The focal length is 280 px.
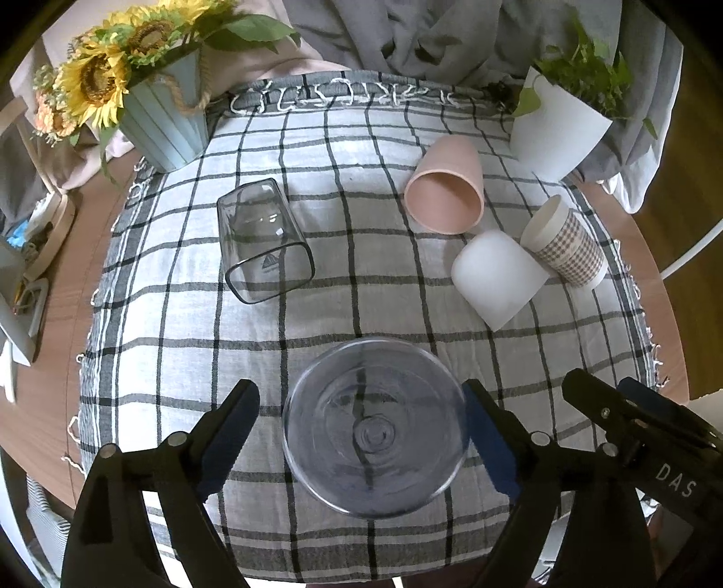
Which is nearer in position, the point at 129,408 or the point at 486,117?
the point at 129,408

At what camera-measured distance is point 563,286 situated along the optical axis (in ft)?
0.814

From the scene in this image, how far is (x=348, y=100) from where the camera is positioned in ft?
1.167

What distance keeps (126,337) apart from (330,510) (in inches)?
9.73

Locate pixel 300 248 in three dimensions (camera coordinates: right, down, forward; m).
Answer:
(-0.053, -0.054, 0.248)

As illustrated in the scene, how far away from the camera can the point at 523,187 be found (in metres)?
0.307

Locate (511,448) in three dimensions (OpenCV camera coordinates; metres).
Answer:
(0.045, 0.042, 0.065)

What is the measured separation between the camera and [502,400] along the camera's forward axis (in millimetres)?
202

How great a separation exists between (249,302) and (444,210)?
203mm

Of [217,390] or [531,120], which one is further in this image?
[531,120]

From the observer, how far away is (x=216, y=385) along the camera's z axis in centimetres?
19.8

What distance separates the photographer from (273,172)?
290 millimetres

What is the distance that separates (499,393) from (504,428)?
0.497 ft

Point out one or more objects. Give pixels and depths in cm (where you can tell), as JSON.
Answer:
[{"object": "clear round cup", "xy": [375, 428]}, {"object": "pink cup", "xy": [445, 186], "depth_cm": 24.6}, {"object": "houndstooth paper cup", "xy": [565, 242], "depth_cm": 21.0}, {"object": "frosted white cup", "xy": [495, 278], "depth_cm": 18.5}, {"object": "checked cloth", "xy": [362, 294], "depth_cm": 23.3}, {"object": "white plant pot", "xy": [556, 131], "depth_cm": 24.1}]

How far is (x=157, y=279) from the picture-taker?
229mm

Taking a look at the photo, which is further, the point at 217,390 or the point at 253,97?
the point at 253,97

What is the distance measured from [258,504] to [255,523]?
1.9 centimetres

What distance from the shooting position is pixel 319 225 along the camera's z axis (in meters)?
0.259
